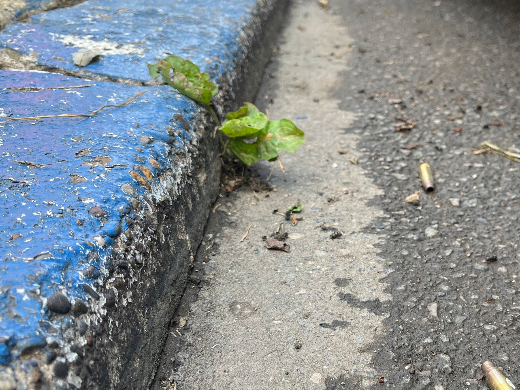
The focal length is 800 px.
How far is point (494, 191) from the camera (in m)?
0.519
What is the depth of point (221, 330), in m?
0.405
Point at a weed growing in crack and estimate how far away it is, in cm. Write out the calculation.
Location: (237, 124)
Edge pixels: (157, 62), (295, 151)
Size in pixels = sqrt((295 - 157)^2 + (151 - 62)^2) = 164 px
Actual size: about 10.1 cm
Depth = focal length * actual size / size in pixels = 800 * 10.1 / 164 = 49.3 cm
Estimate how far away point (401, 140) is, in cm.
58.2
